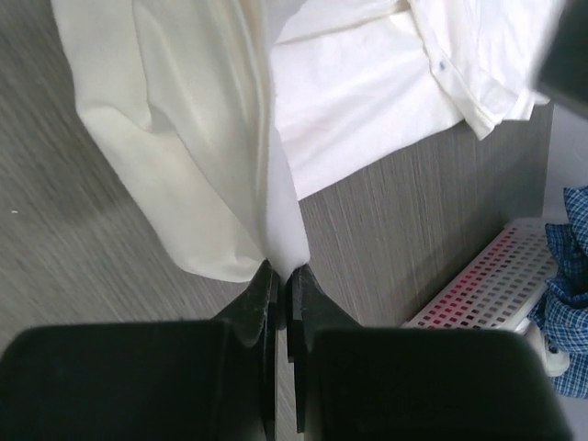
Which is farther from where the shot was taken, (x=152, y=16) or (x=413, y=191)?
(x=413, y=191)

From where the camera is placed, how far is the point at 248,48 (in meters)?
0.14

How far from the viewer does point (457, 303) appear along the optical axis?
41.2 cm

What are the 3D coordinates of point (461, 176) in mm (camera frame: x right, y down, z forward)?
(190, -50, 409)

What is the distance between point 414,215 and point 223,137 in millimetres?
269

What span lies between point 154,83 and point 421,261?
0.35 metres

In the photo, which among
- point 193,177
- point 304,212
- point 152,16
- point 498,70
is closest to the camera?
point 152,16

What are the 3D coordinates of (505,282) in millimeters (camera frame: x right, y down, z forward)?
(239, 71, 404)

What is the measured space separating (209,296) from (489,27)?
0.35 m

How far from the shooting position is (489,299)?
1.288ft

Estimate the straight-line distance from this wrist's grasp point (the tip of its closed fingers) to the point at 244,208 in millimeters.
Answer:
36

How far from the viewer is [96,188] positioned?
7.48 inches

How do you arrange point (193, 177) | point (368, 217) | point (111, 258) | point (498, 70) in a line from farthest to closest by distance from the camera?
point (498, 70) > point (368, 217) > point (111, 258) > point (193, 177)

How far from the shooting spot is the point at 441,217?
40.9cm

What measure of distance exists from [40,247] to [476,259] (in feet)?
1.54

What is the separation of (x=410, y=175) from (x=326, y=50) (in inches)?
6.20

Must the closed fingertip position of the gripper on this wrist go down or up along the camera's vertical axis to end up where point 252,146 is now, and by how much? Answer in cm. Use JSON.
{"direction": "up", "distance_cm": 5.1}

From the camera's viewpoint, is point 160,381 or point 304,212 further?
point 304,212

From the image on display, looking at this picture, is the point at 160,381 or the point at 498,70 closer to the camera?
the point at 160,381

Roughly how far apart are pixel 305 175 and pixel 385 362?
0.23m

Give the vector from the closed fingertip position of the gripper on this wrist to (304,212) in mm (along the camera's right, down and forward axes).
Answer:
(10, -24, 134)

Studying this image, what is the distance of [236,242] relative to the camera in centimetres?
18.9

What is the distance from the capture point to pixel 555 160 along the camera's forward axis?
0.54m

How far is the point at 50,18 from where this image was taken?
159 mm

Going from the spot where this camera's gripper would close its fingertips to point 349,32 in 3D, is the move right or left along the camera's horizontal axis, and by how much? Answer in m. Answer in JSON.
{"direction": "right", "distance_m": 0.041}

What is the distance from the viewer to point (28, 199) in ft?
0.56

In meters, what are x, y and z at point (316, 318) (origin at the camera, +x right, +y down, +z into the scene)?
(0.005, 0.022, 0.081)
